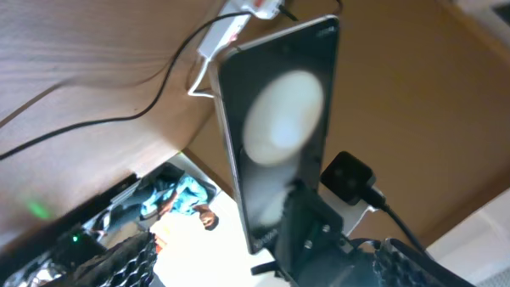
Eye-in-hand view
Prompt: To aim at the phone, where should the TCP go, across and up or down?
Response: 0.1 centimetres to the right / 4.9 centimetres up

Prompt: Forward gap along the gripper's axis between gripper tips and the phone?
Response: 6.3 centimetres

